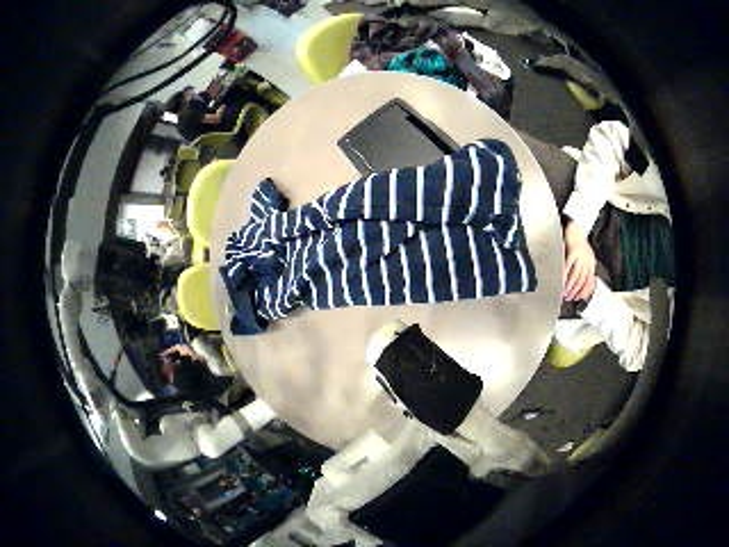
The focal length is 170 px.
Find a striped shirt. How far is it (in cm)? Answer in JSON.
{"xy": [431, 233], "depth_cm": 19.1}
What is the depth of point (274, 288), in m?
0.293
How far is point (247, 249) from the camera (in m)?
0.322
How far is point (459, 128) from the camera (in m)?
0.176
